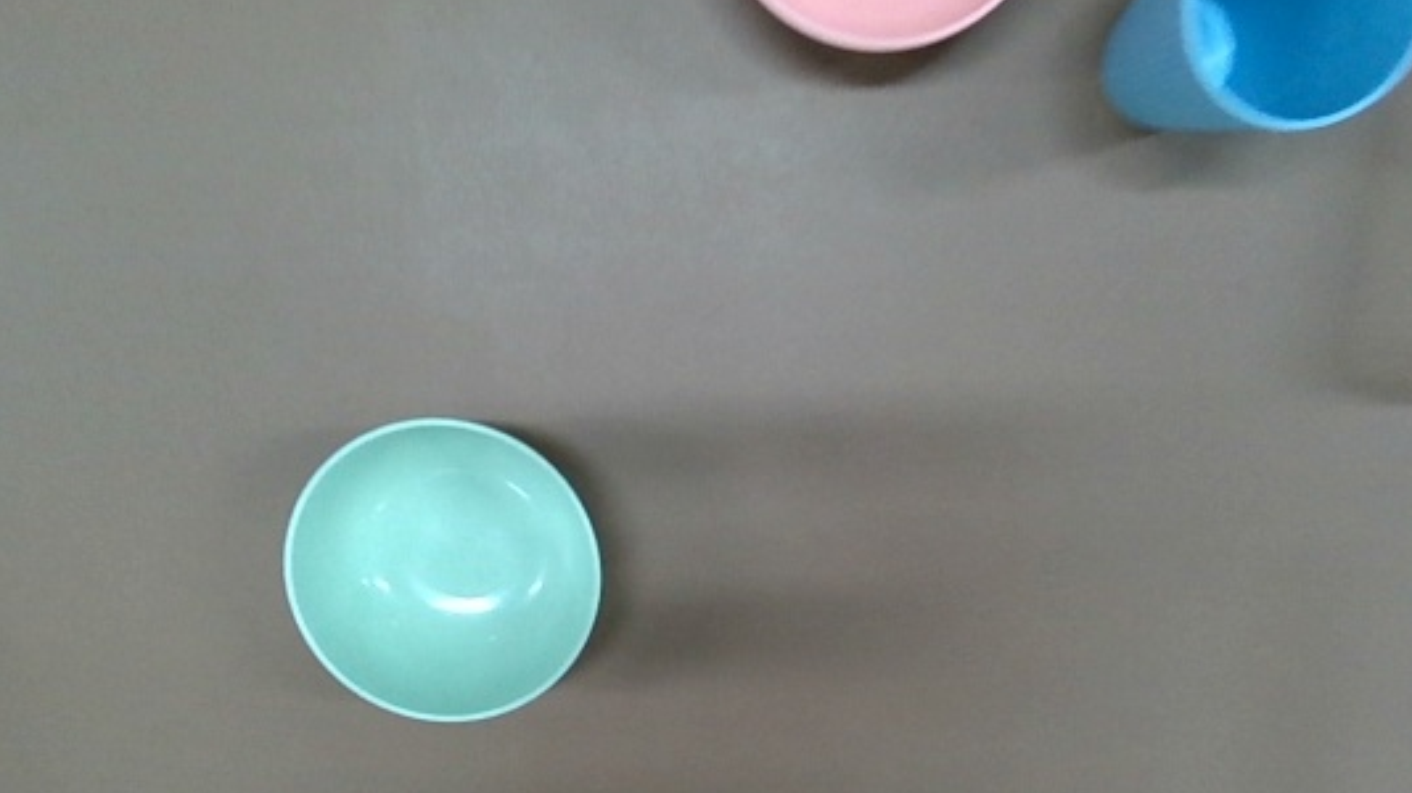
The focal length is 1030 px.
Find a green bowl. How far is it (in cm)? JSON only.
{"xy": [442, 551], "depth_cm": 48.4}
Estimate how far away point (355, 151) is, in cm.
44.6
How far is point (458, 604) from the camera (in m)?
0.490
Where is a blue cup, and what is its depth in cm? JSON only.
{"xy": [1299, 3], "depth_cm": 38.7}
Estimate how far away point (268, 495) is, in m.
0.484
